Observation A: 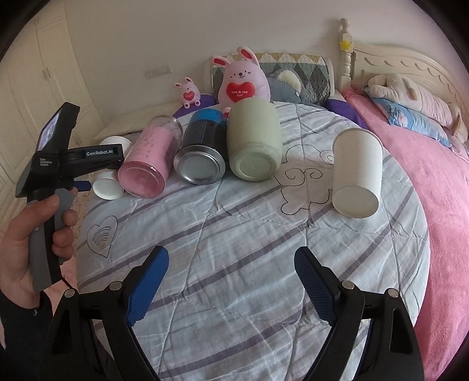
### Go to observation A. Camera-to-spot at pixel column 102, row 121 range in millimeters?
1457 millimetres

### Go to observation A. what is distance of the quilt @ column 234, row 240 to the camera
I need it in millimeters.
172 millimetres

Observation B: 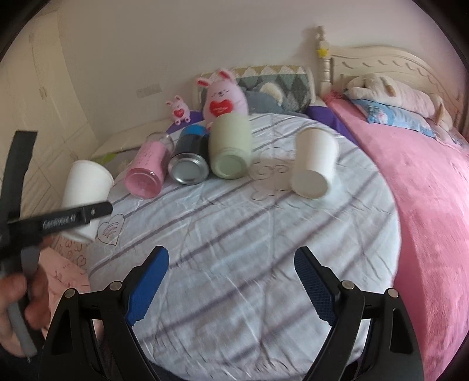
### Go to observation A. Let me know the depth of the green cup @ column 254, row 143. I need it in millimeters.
182 millimetres

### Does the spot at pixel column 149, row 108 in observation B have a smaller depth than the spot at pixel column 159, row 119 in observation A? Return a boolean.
false

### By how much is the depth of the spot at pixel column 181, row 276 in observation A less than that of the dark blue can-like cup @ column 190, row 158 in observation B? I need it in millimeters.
100 millimetres

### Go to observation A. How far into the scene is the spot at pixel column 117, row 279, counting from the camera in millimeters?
153 millimetres

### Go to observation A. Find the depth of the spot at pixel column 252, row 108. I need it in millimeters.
210 millimetres

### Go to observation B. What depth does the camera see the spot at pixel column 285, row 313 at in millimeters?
134 millimetres

